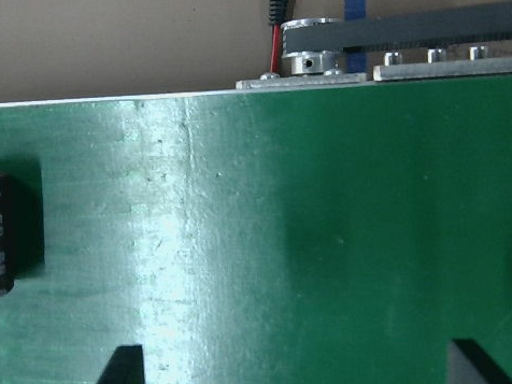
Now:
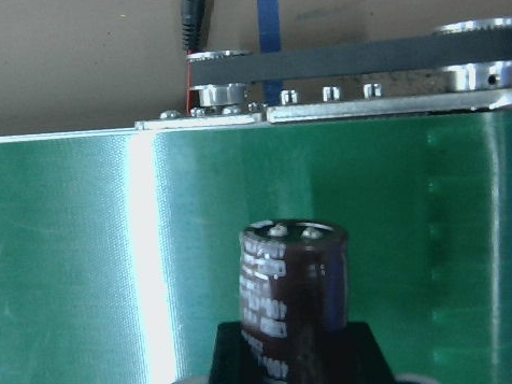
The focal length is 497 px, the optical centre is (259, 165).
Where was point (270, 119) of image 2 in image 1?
[377, 78]
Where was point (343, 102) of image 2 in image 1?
[453, 62]
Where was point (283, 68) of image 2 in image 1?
[387, 32]
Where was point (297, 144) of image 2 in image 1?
[403, 102]
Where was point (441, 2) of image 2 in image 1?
out of view
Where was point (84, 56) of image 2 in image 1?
[167, 31]
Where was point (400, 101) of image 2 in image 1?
out of view
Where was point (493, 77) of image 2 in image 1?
out of view
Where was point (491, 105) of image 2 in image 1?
out of view
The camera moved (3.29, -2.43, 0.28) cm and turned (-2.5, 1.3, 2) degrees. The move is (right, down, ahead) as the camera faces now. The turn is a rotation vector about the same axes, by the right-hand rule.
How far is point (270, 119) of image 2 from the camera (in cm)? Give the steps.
Same point in image 1: (377, 78)
Lens distortion: small
Corrected for the turn = (377, 78) rotated by (2.5, -1.3, -2) degrees = (363, 52)
Disparity in x = 363 − 270 = 93 px
Pixels from centre = 363 − 259 = 104 px
Depth = (focal length × move right − pixels from centre × move ahead) ÷ disparity = (497 × 3.29 − 104 × 0.28) ÷ 93 = (1635.13 − 29.12) ÷ 93 = 1606.01 ÷ 93 = 17.3 cm
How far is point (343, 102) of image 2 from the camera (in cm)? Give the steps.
Same point in image 1: (453, 62)
Lens distortion: small
Corrected for the turn = (453, 62) rotated by (2.5, -1.3, -2) degrees = (438, 34)
Disparity in x = 438 − 343 = 95 px
Pixels from centre = 438 − 259 = 179 px
Depth = (focal length × move right − pixels from centre × move ahead) ÷ disparity = (497 × 3.29 − 179 × 0.28) ÷ 95 = (1635.13 − 50.12) ÷ 95 = 1585.01 ÷ 95 = 16.7 cm
